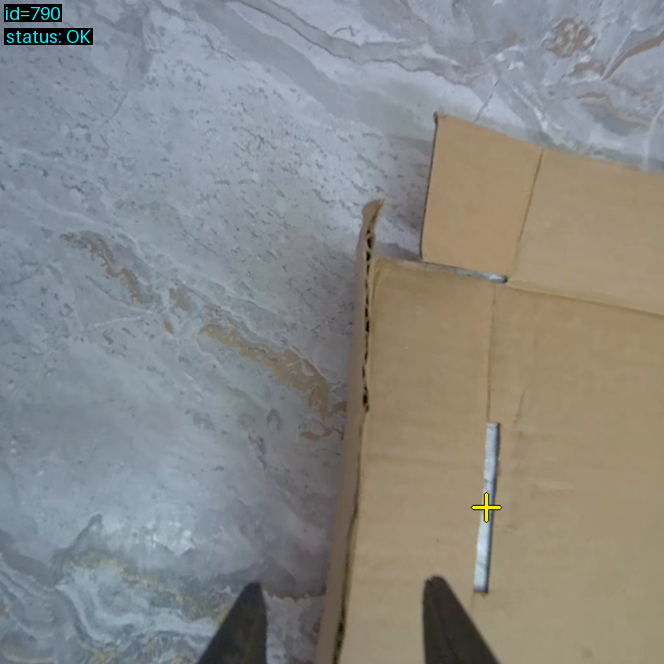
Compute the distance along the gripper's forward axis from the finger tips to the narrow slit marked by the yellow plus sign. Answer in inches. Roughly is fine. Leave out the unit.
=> 2
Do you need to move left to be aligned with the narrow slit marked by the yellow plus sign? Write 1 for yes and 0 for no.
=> 0
